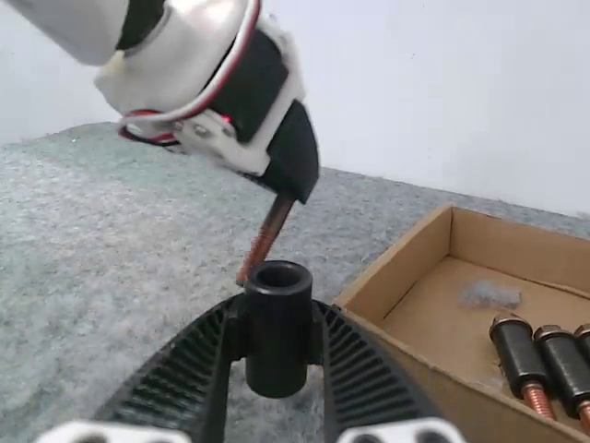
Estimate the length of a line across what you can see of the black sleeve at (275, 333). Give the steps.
Real size: about 3.7 cm
Edges: (273, 260), (278, 397)
Apparent size = sqrt((278 - 273)^2 + (397 - 260)^2) = 137 px
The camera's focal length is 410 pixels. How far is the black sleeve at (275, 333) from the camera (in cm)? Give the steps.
Depth = focal length * real size / apparent size = 410 * 3.7 / 137 = 11.1 cm
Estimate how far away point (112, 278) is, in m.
0.28
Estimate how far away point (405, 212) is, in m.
0.38
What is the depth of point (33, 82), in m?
0.73
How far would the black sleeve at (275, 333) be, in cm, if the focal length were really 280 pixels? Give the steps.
Depth = focal length * real size / apparent size = 280 * 3.7 / 137 = 7.6 cm
